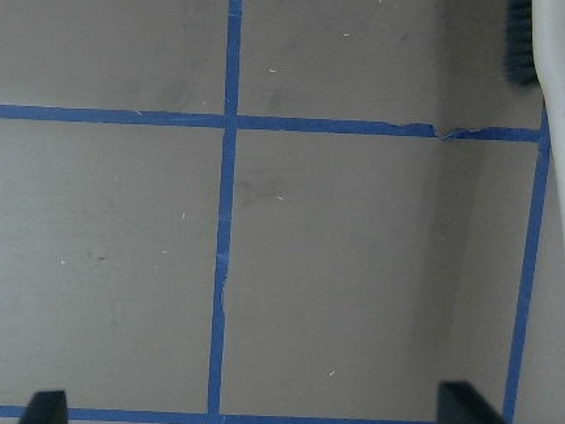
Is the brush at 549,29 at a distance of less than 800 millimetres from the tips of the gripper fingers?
yes
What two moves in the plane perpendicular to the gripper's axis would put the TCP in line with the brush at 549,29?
210 millimetres right / 131 millimetres up
